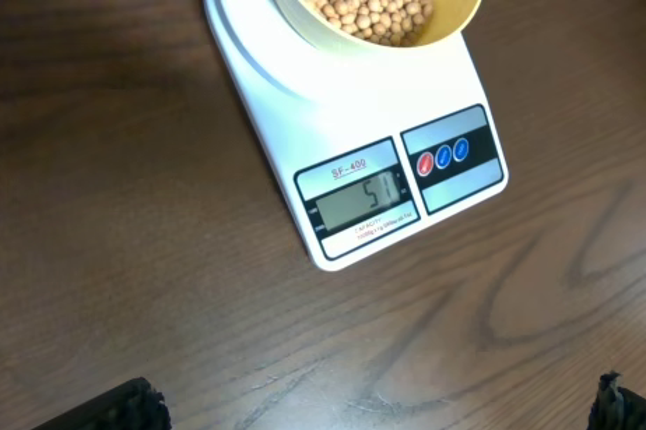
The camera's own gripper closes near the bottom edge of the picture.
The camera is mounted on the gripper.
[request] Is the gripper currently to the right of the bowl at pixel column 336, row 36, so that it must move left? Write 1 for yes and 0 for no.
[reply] 1
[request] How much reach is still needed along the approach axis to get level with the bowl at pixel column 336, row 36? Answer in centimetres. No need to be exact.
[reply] 16 cm forward.
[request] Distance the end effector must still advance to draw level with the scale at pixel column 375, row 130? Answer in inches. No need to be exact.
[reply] Something like 8 in.
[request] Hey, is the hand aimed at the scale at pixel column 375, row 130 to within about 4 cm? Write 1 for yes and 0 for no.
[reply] 1
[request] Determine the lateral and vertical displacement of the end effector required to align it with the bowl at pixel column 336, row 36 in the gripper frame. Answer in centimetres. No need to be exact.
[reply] You'd move 2 cm left and 7 cm up.
